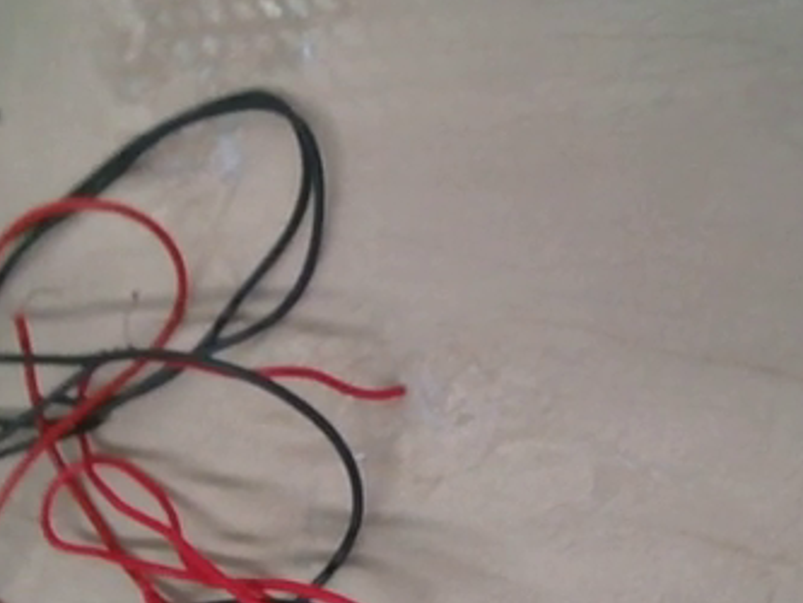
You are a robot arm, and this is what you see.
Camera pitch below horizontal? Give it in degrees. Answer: 62
